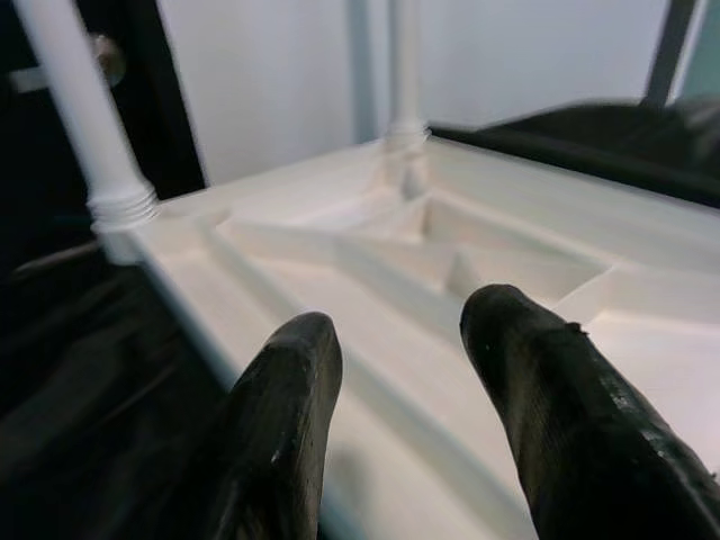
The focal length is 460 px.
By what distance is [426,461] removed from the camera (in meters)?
0.183

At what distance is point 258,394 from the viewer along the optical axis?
6.7 centimetres

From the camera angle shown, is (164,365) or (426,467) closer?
(426,467)

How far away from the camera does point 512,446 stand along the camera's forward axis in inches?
3.23

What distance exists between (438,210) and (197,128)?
0.297 meters

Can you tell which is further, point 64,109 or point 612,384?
point 64,109

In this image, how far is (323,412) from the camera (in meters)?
0.080

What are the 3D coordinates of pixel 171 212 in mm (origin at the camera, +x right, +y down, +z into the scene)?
(-171, -52, 401)

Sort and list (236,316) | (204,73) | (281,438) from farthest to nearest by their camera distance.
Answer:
(204,73)
(236,316)
(281,438)

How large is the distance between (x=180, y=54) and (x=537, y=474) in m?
0.528

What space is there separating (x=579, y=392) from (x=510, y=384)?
0.059 feet

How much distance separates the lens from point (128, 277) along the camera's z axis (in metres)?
0.373

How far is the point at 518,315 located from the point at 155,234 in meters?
0.349

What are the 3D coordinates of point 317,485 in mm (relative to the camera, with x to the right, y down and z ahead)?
(-8, 36, 76)

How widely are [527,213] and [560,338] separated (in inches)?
12.50

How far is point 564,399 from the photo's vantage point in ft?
0.214

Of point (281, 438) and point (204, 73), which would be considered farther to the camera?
point (204, 73)

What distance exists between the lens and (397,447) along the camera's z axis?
0.191 metres

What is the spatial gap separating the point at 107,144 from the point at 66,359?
0.166 metres

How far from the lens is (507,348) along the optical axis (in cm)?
8.2

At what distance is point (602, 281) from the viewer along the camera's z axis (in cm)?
28.1

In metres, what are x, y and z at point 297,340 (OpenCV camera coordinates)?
(-0.012, 0.012, 0.081)

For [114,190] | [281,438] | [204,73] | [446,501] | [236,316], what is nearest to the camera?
[281,438]
